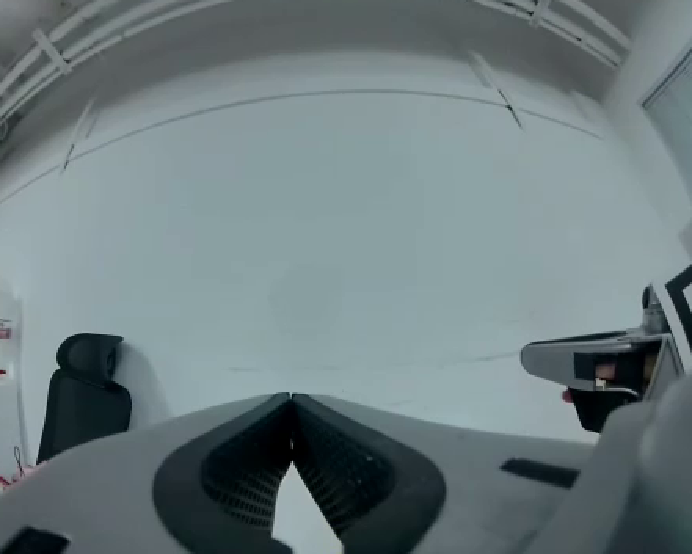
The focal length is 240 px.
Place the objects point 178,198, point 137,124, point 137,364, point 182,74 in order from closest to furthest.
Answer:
point 137,364 → point 178,198 → point 137,124 → point 182,74

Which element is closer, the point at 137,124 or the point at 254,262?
the point at 254,262

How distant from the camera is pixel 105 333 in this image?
1.883ft

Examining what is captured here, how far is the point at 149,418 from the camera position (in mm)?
530

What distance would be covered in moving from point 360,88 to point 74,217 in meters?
1.532

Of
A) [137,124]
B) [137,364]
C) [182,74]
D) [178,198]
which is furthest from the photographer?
[182,74]

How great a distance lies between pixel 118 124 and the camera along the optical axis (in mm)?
836

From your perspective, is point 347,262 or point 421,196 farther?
point 421,196

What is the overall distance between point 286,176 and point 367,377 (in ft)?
2.311

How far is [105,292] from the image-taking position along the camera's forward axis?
61.0 centimetres

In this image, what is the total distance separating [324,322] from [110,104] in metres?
2.031

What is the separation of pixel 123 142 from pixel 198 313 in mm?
1104

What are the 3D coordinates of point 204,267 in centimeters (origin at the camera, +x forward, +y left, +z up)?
(67.3, 45.2, 3.2)

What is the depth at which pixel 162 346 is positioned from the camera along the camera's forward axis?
595 mm

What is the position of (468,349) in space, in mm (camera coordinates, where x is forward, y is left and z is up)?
(684, -370, -210)

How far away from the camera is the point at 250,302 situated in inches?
26.00

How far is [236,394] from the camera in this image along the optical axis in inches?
23.17

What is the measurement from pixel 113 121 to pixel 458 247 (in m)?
1.941

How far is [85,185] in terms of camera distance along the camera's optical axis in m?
0.717

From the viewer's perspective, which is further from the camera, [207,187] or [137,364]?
[207,187]

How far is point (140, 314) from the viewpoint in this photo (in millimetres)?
610

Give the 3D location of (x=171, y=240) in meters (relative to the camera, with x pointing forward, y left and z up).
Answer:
(0.685, 0.607, 0.133)

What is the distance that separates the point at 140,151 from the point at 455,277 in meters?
1.437
